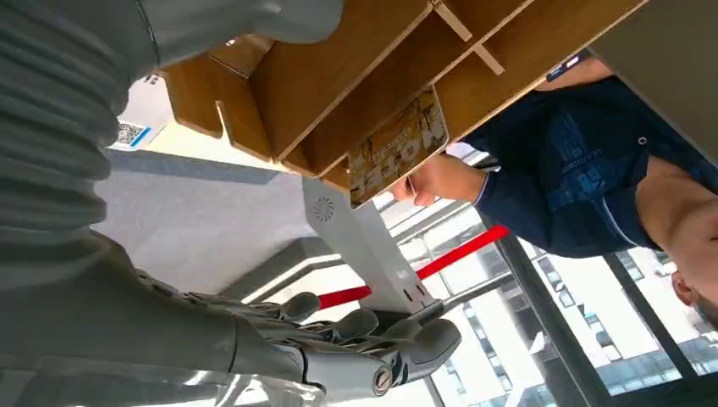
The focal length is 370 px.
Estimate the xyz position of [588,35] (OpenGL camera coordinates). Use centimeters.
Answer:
(8.9, 6.6, -14.0)

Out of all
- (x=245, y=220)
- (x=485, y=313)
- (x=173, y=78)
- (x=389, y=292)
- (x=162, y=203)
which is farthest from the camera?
(x=485, y=313)

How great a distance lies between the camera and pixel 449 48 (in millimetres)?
147

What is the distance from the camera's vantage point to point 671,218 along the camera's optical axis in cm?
54.2

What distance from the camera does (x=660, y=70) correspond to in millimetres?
191

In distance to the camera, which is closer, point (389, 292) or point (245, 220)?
point (389, 292)

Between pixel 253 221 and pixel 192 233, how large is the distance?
372mm

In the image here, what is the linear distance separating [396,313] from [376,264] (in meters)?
0.165

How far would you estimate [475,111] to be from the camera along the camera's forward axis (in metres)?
0.168

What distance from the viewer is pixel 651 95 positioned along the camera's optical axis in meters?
0.193

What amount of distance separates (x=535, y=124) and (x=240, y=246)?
2284 mm

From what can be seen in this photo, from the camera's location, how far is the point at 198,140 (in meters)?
0.301

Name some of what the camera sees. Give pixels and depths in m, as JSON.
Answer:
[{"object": "printed card", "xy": [398, 144], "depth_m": 0.154}]

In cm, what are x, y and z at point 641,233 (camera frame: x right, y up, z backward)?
(46.4, -4.4, -59.6)

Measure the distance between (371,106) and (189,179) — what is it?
5.439ft

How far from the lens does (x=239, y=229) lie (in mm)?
2346

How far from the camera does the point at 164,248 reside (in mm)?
2129

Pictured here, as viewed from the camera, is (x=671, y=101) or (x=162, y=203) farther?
(x=162, y=203)
